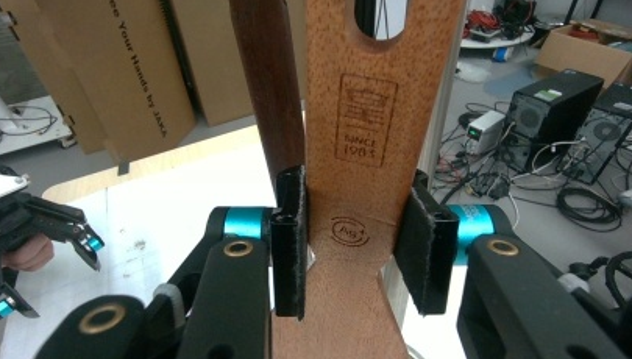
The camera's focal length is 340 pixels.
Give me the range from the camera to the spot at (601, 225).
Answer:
roughly 1.34 m
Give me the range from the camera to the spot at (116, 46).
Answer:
roughly 1.38 m
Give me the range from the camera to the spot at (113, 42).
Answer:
roughly 1.36 m
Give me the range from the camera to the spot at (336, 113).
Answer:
roughly 0.08 m
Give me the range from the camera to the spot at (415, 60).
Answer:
roughly 0.07 m
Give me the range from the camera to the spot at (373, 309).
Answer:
roughly 0.11 m
